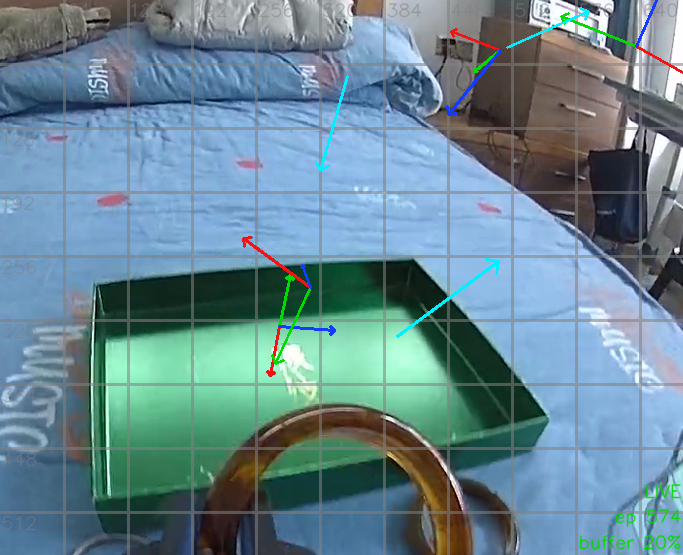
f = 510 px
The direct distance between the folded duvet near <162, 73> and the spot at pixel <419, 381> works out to 110.5 centimeters.
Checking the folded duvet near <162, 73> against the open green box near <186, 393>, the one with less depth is the open green box.
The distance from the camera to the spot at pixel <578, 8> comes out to 162.4 centimeters.
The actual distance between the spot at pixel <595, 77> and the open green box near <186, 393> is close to 195.4 centimeters.
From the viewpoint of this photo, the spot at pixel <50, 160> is 77.6 centimeters away.
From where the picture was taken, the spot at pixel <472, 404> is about 37.5 centimeters away.
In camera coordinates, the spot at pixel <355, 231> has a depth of 63.0 centimeters.
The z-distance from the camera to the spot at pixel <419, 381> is 38.8 centimeters.
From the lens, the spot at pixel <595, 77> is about 167.2 centimeters away.
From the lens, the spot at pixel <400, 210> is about 72.3 centimeters away.
